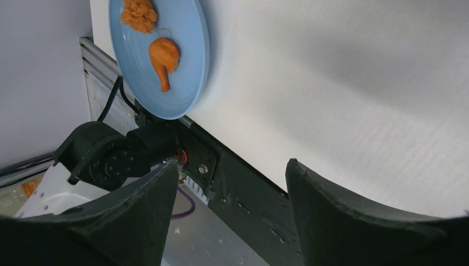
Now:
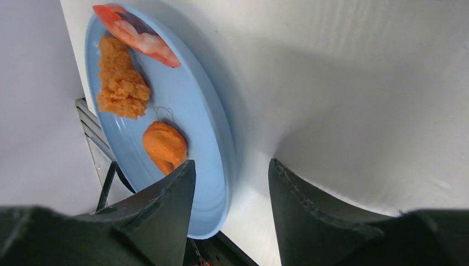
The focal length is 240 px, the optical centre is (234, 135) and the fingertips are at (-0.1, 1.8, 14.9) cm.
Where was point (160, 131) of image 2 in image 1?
[162, 42]
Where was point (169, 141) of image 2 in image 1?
[168, 48]
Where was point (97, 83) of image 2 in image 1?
[118, 6]
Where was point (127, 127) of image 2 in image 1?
[136, 42]
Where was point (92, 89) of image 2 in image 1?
[111, 12]
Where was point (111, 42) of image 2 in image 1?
out of view
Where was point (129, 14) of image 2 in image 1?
out of view
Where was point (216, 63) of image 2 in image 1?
out of view
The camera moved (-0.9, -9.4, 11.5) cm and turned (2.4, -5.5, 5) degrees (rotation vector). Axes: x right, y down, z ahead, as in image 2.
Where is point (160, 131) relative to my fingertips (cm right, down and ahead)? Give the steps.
In image 1: (162, 42)
Lens distortion: small
Without the rotation = (162, 42) rotated by (-2.4, 5.5, -5) degrees = (180, 61)
Parallax in y = 61 − 131 = -70 px
Pixels from centre = 61 − 135 = -74 px
Depth = (focal length × move down − pixels from centre × move ahead) ÷ parallax = (240 × (-9.4) − (-74) × 11.5) ÷ (-70) = (-2256 − (-851)) ÷ (-70) = -1405 ÷ (-70) = 20.1 cm
Right of the camera = (x − centre x) × depth ÷ focal length = (160 − 234) × 20.1 ÷ 240 = -6.2 cm
Down from the camera = (y − centre y) × depth ÷ focal length = (131 − 135) × 20.1 ÷ 240 = -0.3 cm
Offset = (right, down, depth) − fingertips = (-6.2, -0.3, 20.1) − (-0.1, 1.8, 14.9) = (-6.1, -2.1, 5.2) cm
Between the fingers? no
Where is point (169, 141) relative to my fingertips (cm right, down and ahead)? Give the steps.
In image 1: (168, 48)
Lens distortion: small
Without the rotation = (168, 48) rotated by (-2.4, 5.5, -5) degrees = (186, 66)
Parallax in y = 66 − 141 = -75 px
Pixels from centre = 66 − 135 = -69 px
Depth = (focal length × move down − pixels from centre × move ahead) ÷ parallax = (240 × (-9.4) − (-69) × 11.5) ÷ (-75) = (-2256 − (-793.5)) ÷ (-75) = -1462.5 ÷ (-75) = 19.5 cm
Right of the camera = (x − centre x) × depth ÷ focal length = (169 − 234) × 19.5 ÷ 240 = -5.3 cm
Down from the camera = (y − centre y) × depth ÷ focal length = (141 − 135) × 19.5 ÷ 240 = 0.5 cm
Offset = (right, down, depth) − fingertips = (-5.3, 0.5, 19.5) − (-0.1, 1.8, 14.9) = (-5.2, -1.3, 4.6) cm
Between the fingers? no
